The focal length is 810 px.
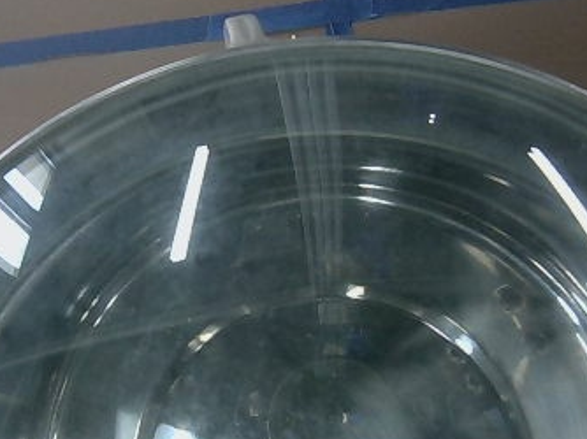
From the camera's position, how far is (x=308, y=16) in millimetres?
316

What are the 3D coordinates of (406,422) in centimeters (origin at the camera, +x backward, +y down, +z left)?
(-26.3, 6.7, -3.7)

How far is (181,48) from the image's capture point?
319 millimetres

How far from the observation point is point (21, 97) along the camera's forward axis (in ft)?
1.06

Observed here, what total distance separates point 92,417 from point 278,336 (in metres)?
0.06

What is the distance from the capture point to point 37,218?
7.74 inches

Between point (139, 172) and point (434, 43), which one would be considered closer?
point (139, 172)

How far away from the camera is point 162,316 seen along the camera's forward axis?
24.6 cm

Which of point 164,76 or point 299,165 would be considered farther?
point 299,165

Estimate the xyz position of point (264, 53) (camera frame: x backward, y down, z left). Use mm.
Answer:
(-189, -38, 7)

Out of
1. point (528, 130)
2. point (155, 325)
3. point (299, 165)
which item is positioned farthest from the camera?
point (155, 325)

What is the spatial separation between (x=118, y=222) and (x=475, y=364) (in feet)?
0.41

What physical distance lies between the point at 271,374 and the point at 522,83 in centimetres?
12.8

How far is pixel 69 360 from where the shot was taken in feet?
0.75

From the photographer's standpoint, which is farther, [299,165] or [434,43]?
[434,43]

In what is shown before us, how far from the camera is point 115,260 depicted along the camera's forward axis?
0.728 feet

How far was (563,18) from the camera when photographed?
1.015 ft

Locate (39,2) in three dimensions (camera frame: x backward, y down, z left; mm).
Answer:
(-324, -85, 100)

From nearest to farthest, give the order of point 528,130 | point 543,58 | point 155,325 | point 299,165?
point 528,130
point 299,165
point 155,325
point 543,58

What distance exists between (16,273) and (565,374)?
0.522 feet

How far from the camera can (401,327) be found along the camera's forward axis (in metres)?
0.26

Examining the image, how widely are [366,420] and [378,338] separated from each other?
0.03 meters

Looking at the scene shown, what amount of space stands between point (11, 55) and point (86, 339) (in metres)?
0.14
